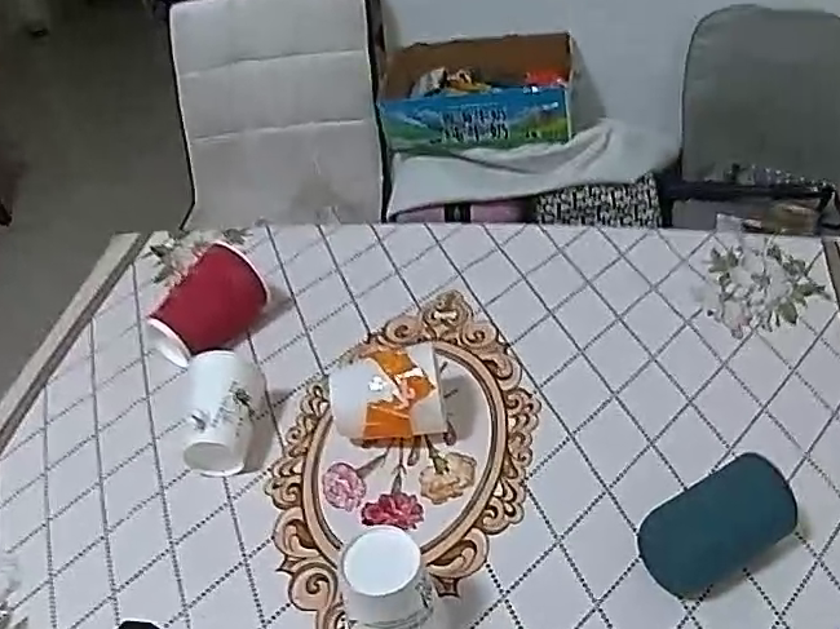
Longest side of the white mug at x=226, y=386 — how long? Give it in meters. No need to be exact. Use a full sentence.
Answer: End to end, the white mug at x=226, y=386 spans about 0.12 meters.
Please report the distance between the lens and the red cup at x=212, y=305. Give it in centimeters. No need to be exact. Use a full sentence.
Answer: The range from the camera to the red cup at x=212, y=305 is 78 centimeters.
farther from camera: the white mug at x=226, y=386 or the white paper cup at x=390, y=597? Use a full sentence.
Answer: As for the white mug at x=226, y=386 and the white paper cup at x=390, y=597, the farther away is the white mug.
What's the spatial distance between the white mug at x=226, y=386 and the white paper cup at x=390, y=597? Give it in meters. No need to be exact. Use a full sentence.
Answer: The real-world distance between the white mug at x=226, y=386 and the white paper cup at x=390, y=597 is approximately 0.29 meters.
